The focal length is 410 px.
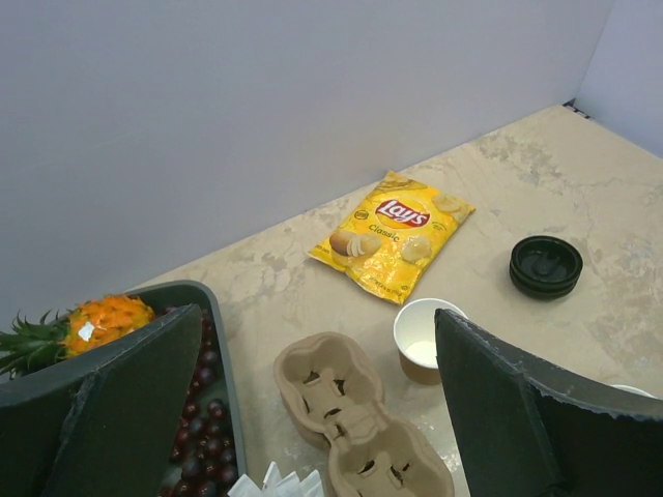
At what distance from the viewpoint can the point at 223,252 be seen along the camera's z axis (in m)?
0.68

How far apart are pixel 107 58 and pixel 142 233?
246 mm

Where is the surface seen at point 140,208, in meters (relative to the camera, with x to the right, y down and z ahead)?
(-0.278, -0.060, 0.563)

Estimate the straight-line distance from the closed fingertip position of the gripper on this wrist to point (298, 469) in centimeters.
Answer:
38.3

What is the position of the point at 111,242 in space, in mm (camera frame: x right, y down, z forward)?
(-326, -13, 575)

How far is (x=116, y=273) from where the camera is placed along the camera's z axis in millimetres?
615

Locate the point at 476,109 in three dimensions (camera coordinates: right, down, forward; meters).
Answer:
(0.262, -0.270, 0.762)

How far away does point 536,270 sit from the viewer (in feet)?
1.87

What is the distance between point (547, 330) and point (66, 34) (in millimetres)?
655

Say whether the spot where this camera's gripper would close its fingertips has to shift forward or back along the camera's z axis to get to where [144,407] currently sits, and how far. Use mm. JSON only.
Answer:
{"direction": "back", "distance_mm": 45}

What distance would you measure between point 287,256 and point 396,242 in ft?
0.58

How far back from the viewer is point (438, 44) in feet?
2.05

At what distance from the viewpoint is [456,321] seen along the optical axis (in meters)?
0.13

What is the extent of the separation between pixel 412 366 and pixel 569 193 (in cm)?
46.7

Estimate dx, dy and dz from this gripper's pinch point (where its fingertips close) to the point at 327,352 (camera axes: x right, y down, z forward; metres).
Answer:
(-0.004, 0.090, 0.310)

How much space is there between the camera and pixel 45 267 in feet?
1.81

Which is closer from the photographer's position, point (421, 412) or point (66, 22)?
point (66, 22)

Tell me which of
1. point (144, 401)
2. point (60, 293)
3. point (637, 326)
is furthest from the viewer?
point (60, 293)

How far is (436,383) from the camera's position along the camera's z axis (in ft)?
1.63

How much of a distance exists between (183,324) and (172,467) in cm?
42.0

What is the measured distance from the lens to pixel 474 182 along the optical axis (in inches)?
28.88

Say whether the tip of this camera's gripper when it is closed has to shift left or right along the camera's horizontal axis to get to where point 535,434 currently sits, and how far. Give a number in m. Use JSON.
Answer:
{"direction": "right", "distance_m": 0.045}

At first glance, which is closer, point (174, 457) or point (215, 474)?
point (215, 474)

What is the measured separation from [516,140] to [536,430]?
32.84 inches

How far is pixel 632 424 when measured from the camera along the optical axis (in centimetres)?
5.1

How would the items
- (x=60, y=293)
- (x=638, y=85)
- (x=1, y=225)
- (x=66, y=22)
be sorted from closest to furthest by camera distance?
(x=66, y=22), (x=1, y=225), (x=60, y=293), (x=638, y=85)
